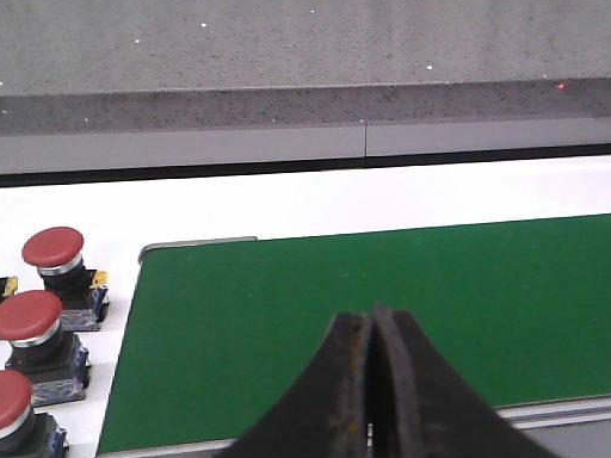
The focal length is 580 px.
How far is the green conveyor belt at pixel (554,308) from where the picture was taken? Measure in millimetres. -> 365 millimetres.
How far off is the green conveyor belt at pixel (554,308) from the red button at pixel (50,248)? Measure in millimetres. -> 330 millimetres.
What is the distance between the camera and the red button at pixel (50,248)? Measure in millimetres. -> 392 millimetres.
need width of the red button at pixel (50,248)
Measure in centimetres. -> 3.7 centimetres.
